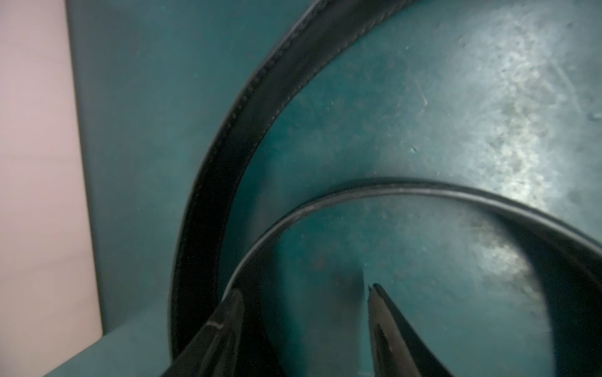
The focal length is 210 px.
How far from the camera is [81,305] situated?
6.44 inches

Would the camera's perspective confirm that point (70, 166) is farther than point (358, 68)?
Yes

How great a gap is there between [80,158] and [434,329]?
10.22 inches

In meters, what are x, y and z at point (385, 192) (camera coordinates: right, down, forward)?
(0.040, 0.003, 0.097)

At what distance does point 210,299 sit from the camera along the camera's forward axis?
130 mm

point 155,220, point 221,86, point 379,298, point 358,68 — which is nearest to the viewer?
point 379,298

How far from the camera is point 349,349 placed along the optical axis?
0.111m

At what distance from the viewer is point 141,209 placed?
0.151 m

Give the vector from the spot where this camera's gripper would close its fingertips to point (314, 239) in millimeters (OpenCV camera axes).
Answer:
(8, -23, 18)

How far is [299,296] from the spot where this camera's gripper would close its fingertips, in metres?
0.025

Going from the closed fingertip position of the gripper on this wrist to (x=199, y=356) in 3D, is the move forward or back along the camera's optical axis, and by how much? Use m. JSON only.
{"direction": "back", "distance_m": 0.037}

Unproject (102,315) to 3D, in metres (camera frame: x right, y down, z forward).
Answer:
(-0.162, 0.101, 0.172)

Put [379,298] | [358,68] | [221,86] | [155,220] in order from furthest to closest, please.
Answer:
[155,220] > [221,86] > [358,68] > [379,298]

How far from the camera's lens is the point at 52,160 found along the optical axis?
15.1cm

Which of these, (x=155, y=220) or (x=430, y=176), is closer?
(x=430, y=176)

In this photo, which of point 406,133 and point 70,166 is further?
point 70,166

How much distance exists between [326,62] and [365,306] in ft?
0.343

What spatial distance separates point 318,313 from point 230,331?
0.191 feet

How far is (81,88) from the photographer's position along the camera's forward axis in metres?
0.162

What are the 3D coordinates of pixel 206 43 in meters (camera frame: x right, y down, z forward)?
(-0.055, -0.079, 0.127)

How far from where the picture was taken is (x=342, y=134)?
0.349 feet

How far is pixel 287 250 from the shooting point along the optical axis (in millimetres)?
119

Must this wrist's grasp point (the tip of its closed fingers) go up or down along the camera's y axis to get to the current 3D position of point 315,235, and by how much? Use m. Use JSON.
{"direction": "up", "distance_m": 0.025}

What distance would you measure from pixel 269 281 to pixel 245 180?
0.186 feet

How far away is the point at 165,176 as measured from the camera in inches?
5.61

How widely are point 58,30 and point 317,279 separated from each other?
0.252 meters

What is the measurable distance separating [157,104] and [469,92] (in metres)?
0.175
